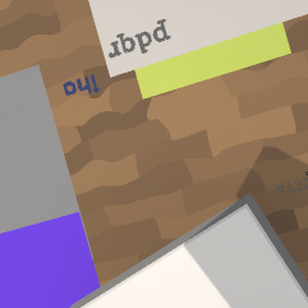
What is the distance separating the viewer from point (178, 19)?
18.2 cm

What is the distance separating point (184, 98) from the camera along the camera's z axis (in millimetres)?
182

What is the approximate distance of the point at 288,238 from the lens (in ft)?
0.578

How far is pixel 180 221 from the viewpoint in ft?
0.604

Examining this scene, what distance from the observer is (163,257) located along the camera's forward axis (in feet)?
0.509
